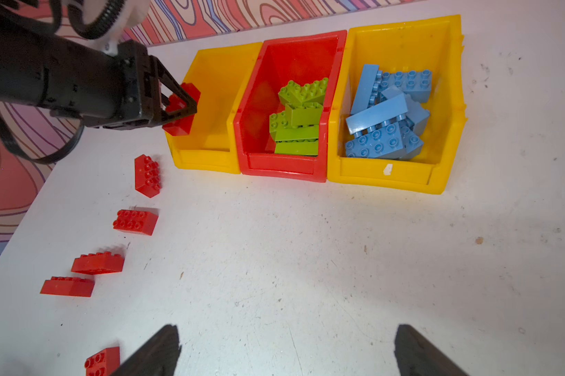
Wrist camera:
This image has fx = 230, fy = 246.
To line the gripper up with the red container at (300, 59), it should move 0.028m to the right and 0.113m up.
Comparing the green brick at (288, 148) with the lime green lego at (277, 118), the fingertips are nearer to the green brick.
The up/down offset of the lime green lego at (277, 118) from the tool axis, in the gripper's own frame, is 0.039m up.
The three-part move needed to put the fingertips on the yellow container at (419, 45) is 0.166m to the right, 0.122m up and 0.266m forward.
